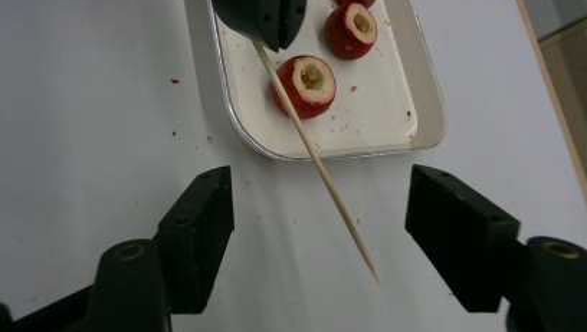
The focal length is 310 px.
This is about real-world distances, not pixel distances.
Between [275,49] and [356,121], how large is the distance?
9.7 cm

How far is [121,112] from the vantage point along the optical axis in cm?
12.4

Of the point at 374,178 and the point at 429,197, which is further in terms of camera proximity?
the point at 374,178

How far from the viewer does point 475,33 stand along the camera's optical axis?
0.982 feet

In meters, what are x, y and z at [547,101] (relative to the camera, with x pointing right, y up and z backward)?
(0.284, 0.072, -0.347)

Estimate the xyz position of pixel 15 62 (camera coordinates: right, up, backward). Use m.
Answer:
(-0.099, 0.037, -0.110)

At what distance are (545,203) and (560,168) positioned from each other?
0.208 ft

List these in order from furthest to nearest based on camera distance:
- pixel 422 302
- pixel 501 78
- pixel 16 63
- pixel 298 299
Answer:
1. pixel 501 78
2. pixel 422 302
3. pixel 298 299
4. pixel 16 63

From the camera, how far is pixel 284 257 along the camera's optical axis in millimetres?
144

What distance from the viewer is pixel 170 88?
13.6cm

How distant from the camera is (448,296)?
192 millimetres

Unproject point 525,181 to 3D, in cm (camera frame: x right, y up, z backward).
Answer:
(20.7, -1.4, -27.7)

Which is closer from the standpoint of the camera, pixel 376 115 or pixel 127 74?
pixel 127 74

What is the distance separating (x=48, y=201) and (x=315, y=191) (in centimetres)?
11.0

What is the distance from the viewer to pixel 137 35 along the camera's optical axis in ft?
0.44

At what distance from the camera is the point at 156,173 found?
12.5cm

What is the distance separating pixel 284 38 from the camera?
0.10 m

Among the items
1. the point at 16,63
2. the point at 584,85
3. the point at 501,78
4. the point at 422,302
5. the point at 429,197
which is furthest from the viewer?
the point at 584,85

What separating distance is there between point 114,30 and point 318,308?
0.15m

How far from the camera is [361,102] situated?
190 mm

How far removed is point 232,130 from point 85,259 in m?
0.08

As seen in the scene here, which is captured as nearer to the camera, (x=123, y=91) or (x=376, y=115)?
(x=123, y=91)

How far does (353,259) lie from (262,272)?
0.05 meters
